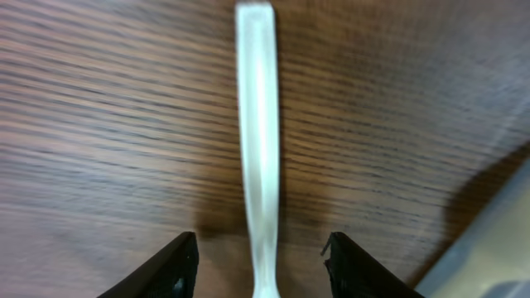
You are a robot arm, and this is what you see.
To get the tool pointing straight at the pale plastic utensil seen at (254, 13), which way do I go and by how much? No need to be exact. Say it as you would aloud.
Zero centimetres left, seven centimetres up.
